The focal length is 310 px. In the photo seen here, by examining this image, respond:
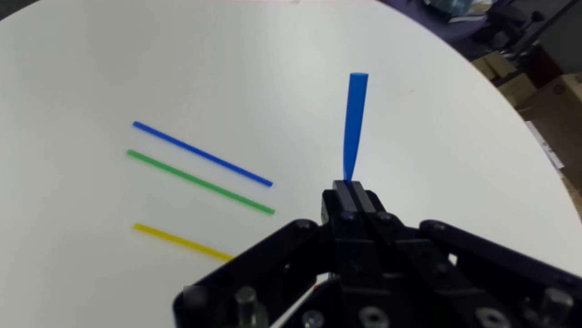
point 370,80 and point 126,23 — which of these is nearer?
point 126,23

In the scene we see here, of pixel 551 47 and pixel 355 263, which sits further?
pixel 551 47

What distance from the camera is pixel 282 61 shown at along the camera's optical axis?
652 mm

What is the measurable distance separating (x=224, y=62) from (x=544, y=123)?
5.717 ft

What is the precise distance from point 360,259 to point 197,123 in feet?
1.611

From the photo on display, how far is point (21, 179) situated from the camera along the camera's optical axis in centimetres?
43.7

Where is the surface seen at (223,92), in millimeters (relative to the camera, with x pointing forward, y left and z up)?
(582, 118, 133)

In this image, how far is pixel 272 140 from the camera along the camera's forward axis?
0.560 meters

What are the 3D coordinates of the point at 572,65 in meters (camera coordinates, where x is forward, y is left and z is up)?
(1.757, -1.614, 0.554)

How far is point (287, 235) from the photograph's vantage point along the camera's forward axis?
115 millimetres

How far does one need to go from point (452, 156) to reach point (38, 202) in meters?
0.720

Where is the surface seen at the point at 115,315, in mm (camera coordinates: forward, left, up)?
(391, 215, -190)

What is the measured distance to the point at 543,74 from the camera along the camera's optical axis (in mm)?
1931

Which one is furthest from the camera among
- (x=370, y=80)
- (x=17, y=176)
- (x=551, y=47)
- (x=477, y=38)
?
(x=477, y=38)

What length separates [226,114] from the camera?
1.844 ft

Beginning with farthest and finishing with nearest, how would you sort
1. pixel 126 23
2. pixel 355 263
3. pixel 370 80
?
pixel 370 80 > pixel 126 23 > pixel 355 263

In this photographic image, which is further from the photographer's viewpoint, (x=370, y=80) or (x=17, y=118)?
(x=370, y=80)

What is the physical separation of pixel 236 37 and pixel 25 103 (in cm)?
38.5

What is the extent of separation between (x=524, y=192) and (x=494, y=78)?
4.872ft

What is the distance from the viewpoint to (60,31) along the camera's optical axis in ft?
1.837

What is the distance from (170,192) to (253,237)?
0.471ft

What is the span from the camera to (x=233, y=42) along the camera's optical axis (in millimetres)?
644

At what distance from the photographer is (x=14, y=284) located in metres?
0.383
